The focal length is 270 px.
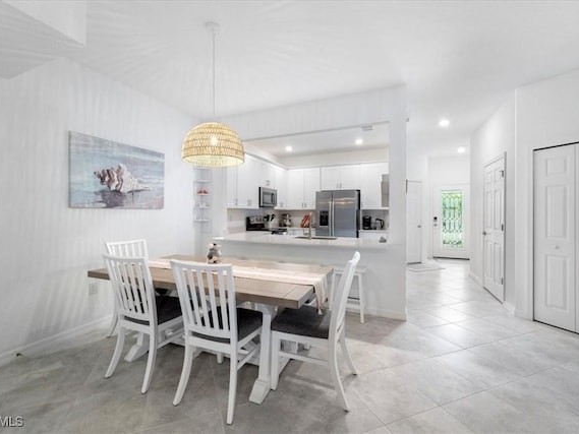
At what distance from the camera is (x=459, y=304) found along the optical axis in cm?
383

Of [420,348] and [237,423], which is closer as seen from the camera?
[237,423]

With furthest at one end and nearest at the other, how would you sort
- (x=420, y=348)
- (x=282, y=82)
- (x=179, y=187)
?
(x=179, y=187) > (x=282, y=82) > (x=420, y=348)

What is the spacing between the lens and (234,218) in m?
5.27

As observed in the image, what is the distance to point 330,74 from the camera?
3005 millimetres

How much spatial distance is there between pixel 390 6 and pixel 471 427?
2.80m

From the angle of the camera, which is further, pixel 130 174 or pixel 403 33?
pixel 130 174

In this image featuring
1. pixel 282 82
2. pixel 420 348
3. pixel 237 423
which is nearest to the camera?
pixel 237 423

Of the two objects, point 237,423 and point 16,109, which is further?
point 16,109

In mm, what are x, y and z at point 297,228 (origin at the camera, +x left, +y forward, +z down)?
(-177, 6505, 265)

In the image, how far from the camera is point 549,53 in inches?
106

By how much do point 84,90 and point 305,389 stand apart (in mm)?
3463

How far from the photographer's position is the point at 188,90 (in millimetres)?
3344

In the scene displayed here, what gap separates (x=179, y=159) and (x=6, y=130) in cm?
192

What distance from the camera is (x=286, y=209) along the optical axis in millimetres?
6635

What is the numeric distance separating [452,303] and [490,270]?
1051mm

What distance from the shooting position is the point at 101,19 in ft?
6.79

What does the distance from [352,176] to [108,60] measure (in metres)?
4.65

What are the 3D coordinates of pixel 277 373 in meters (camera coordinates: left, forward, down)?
(0.09, 1.95, 1.11)

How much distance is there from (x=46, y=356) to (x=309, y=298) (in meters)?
2.35

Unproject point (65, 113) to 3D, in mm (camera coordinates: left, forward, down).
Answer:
(2192, 2597, -1014)

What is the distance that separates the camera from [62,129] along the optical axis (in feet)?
8.44

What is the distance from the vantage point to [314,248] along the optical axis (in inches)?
143
